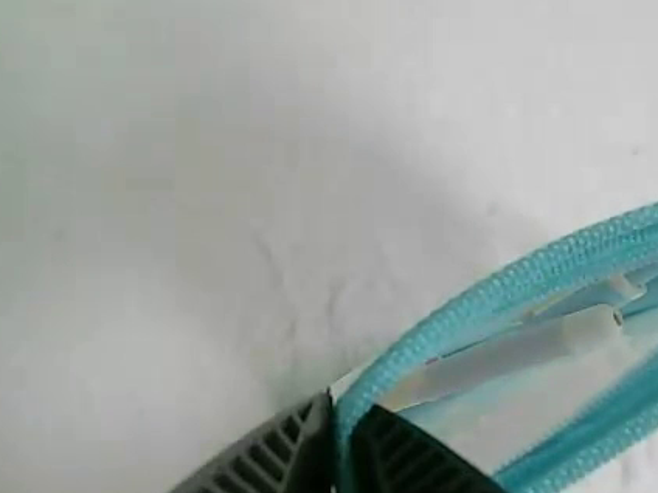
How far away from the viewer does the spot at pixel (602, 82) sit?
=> 35.6 cm
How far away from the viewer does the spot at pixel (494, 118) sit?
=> 35.0 cm
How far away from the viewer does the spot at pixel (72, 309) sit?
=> 31.9 cm
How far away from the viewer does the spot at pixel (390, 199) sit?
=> 33.6 cm
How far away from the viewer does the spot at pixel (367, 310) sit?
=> 32.0 cm
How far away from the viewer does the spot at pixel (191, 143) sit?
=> 34.4 cm
